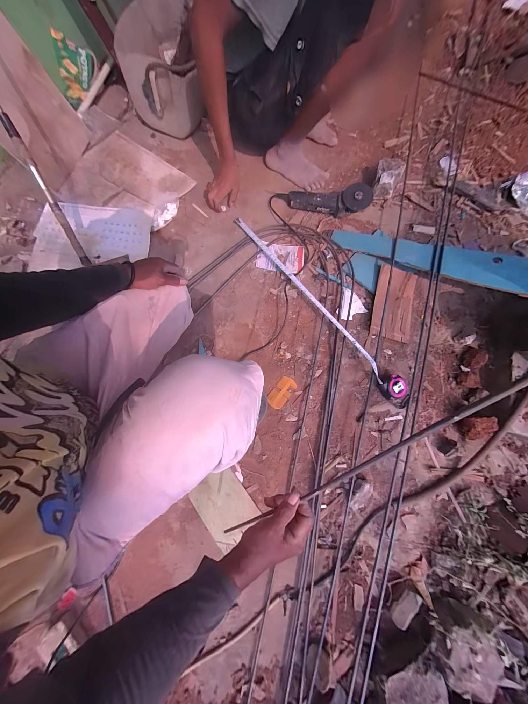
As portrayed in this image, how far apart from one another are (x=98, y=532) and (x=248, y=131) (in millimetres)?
1090

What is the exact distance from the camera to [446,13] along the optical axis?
1004 millimetres

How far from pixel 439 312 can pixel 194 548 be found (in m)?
1.021

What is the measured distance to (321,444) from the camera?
0.654 metres

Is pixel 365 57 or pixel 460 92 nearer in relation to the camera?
pixel 365 57

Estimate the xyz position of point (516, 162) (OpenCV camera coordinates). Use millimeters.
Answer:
(994, -745, 877)

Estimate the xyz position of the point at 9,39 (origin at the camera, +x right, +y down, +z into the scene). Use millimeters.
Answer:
(-692, -852, 608)

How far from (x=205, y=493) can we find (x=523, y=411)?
0.888 m

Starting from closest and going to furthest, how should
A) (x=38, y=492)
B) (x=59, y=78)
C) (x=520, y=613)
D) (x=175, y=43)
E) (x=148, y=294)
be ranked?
(x=38, y=492) → (x=148, y=294) → (x=520, y=613) → (x=175, y=43) → (x=59, y=78)

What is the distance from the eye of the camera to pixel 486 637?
48.5cm

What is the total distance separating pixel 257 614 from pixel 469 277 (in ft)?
3.532

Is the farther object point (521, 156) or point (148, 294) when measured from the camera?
point (521, 156)

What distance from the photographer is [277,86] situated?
608mm

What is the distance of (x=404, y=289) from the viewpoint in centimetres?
74.9

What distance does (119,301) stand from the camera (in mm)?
419

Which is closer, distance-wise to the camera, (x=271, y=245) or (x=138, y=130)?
(x=271, y=245)

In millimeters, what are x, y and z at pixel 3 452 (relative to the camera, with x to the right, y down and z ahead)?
(-195, 75, 167)

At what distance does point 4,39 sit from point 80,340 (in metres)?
0.928

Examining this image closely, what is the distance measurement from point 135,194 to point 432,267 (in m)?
1.058

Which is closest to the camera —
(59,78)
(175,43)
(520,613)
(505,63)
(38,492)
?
(38,492)

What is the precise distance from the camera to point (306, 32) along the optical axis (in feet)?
1.693

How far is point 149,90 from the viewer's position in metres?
0.767

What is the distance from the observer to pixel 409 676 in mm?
469
